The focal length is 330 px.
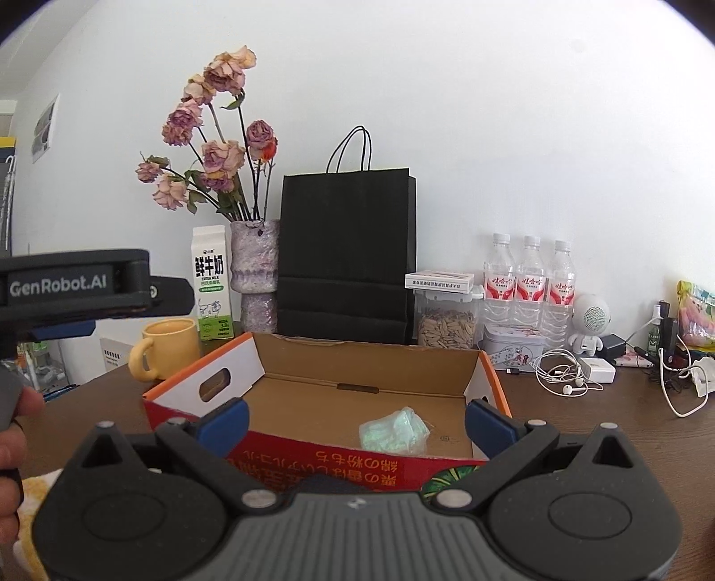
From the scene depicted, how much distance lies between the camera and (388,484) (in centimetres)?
22.3

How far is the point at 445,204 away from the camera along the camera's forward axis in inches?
23.97

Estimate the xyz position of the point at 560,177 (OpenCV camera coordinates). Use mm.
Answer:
(399, -287, 523)

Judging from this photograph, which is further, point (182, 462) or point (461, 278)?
point (461, 278)

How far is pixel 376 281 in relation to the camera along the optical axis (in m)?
0.572

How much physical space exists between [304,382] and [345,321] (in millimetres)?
172

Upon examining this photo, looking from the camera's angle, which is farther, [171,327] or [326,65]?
[326,65]

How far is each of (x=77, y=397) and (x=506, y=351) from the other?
0.697 m

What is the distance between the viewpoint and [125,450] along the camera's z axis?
2.45 inches

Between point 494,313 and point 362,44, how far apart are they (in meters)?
0.658

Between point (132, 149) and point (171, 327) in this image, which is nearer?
point (171, 327)

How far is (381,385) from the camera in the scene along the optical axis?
0.452m

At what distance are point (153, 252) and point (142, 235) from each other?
0.087 meters

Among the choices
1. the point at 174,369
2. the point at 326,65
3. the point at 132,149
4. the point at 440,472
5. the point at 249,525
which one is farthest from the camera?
the point at 132,149

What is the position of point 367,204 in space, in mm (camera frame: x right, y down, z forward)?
(15, -204, 550)

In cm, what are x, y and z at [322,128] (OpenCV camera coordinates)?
(-7.7, -42.4, 63.8)

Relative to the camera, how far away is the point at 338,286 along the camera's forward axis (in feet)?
1.963

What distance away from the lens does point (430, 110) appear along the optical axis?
56.5 cm

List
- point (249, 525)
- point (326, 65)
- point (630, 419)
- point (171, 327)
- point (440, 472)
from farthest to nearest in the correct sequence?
point (326, 65)
point (171, 327)
point (630, 419)
point (440, 472)
point (249, 525)

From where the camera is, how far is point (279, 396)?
43.4 cm

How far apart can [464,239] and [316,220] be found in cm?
28.8

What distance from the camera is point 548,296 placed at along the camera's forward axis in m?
0.551

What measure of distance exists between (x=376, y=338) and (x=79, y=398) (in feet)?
1.707
